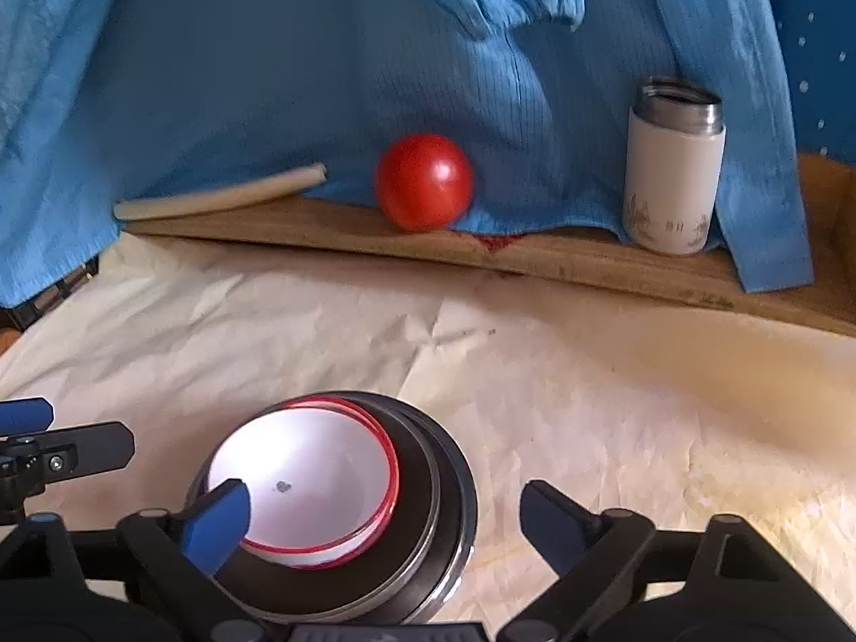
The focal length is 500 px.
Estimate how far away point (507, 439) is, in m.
0.30
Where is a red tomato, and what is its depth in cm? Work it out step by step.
Location: (421, 177)
Edges: (375, 182), (472, 182)
Apparent size = 472 − 375 = 97 px
True size ≈ 6.8 cm
Distance from the camera = focal length × true size / apparent size = 500 × 6.8 / 97 = 35.1 cm
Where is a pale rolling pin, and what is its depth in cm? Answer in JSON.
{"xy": [297, 180], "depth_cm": 42.0}
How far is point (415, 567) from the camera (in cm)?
20.9
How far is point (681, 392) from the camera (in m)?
0.30
